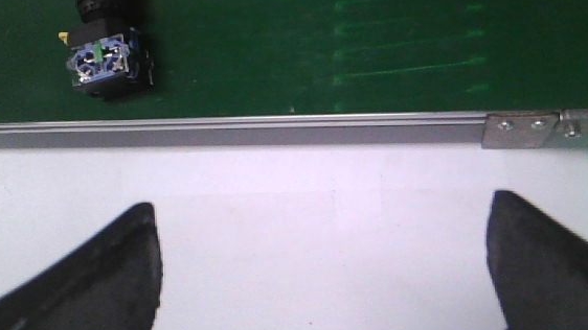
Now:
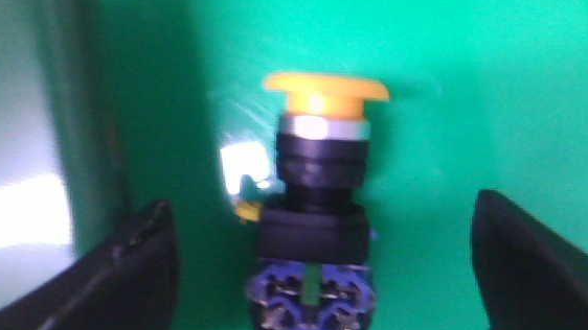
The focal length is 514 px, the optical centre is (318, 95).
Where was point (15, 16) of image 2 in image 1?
out of view
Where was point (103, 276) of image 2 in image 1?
on the gripper
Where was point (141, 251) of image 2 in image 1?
on the gripper
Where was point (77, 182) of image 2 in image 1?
out of view
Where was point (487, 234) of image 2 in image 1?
on the gripper
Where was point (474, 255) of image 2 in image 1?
on the gripper
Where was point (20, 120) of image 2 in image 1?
out of view
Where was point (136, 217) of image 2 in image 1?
on the gripper
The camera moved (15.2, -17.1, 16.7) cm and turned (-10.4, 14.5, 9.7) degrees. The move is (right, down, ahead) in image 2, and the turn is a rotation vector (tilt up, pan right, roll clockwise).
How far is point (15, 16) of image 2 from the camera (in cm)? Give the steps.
In image 1: out of view, so can't triangulate
Estimated depth ≈ 11.5 cm
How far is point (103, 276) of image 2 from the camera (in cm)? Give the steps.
In image 1: it moves with the camera, so can't triangulate
Estimated depth ≈ 8.3 cm
